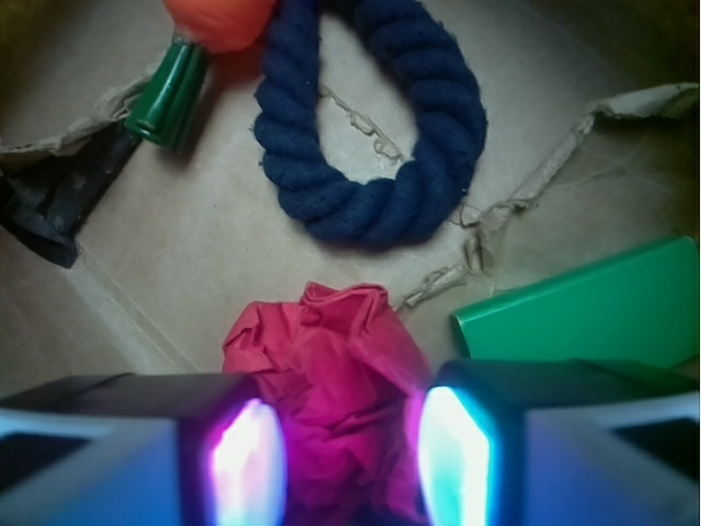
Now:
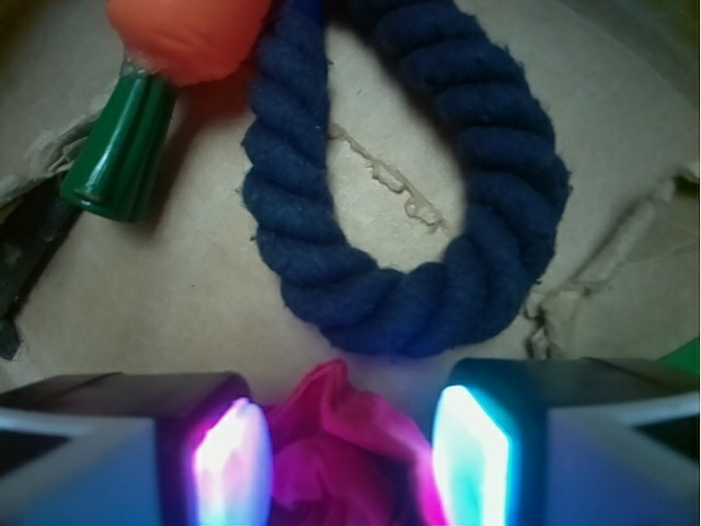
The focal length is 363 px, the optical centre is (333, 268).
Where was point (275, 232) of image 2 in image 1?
[275, 154]
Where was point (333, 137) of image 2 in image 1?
[323, 95]
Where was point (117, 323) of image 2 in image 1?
[157, 234]
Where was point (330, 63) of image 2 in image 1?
[321, 39]
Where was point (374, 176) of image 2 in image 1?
[351, 124]
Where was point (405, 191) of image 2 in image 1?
[374, 133]
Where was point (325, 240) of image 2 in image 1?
[310, 159]
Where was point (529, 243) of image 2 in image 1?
[453, 160]
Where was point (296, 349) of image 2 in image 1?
[289, 250]
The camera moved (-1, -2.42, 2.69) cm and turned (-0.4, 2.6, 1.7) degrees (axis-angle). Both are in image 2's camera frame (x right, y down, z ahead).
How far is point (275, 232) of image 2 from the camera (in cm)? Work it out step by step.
In image 1: (275, 154)
Lens distortion: small
Corrected for the turn = (275, 154) rotated by (0.4, -2.6, -1.7) degrees = (254, 152)
Parallax in y = 152 − 232 = -80 px
Pixels from centre = 152 − 268 = -116 px
Depth = (focal length × move down − pixels from centre × move ahead) ÷ parallax = (363 × (-2.42) − (-116) × 2.69) ÷ (-80) = (-878.46 − (-312.04)) ÷ (-80) = -566.42 ÷ (-80) = 7.1 cm
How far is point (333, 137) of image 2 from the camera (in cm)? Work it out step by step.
In image 1: (323, 95)
Lens distortion: small
Corrected for the turn = (323, 95) rotated by (0.4, -2.6, -1.7) degrees = (301, 92)
Parallax in y = 92 − 137 = -45 px
Pixels from centre = 92 − 268 = -176 px
Depth = (focal length × move down − pixels from centre × move ahead) ÷ parallax = (363 × (-2.42) − (-176) × 2.69) ÷ (-45) = (-878.46 − (-473.44)) ÷ (-45) = -405.02 ÷ (-45) = 9.0 cm
